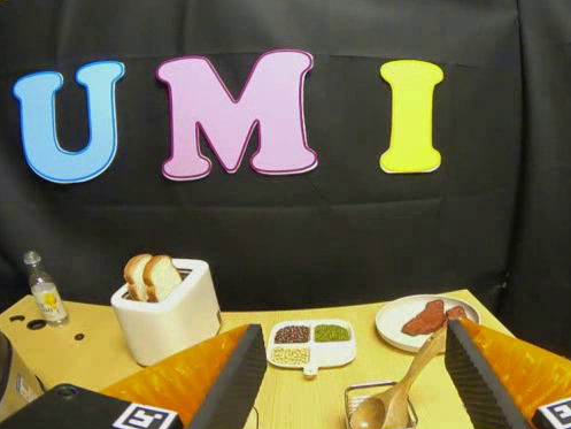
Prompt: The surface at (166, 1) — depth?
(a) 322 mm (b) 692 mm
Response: b

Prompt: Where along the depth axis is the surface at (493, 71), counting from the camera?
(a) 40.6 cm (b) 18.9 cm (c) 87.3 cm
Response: c

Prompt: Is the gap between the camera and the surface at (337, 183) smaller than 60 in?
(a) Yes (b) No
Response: a

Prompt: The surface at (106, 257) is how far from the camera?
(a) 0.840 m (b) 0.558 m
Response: a

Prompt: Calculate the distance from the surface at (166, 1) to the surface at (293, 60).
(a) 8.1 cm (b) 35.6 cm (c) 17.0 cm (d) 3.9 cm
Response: b

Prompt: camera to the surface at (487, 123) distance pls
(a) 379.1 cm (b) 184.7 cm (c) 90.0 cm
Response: c

